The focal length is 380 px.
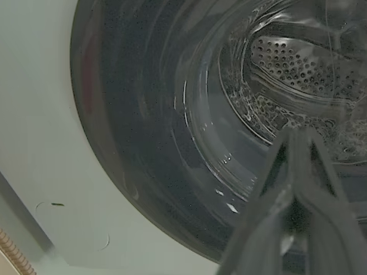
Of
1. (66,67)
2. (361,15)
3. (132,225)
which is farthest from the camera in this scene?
(132,225)

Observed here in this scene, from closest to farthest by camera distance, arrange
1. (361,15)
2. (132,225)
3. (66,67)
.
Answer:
(361,15)
(66,67)
(132,225)

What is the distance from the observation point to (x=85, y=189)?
531 millimetres

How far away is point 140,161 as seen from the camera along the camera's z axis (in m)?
0.42

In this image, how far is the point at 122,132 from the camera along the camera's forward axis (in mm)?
398

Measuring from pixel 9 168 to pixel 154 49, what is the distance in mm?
313

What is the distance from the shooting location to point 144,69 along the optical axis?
35.3 centimetres

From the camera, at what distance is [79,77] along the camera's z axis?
14.47 inches

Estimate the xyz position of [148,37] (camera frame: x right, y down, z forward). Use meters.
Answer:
(-0.029, -0.084, 0.330)

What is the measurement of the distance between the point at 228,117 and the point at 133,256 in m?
0.30

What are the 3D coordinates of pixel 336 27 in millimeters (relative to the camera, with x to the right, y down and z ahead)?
(133, -98, 312)

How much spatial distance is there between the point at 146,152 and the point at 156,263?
0.26 m

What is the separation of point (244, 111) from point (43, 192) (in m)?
0.31

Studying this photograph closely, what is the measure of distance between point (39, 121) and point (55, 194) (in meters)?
0.13

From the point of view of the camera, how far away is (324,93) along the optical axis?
0.37 metres

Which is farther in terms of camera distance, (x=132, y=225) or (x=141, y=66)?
(x=132, y=225)

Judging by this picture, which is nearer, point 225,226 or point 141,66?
point 141,66

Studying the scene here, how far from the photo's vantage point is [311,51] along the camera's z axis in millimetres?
345

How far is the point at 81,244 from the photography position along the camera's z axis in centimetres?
63.9

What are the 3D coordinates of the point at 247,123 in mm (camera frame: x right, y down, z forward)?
(69, -14, 419)

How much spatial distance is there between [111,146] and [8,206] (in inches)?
11.70

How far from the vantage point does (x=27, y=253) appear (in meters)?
0.67

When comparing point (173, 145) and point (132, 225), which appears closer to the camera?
point (173, 145)
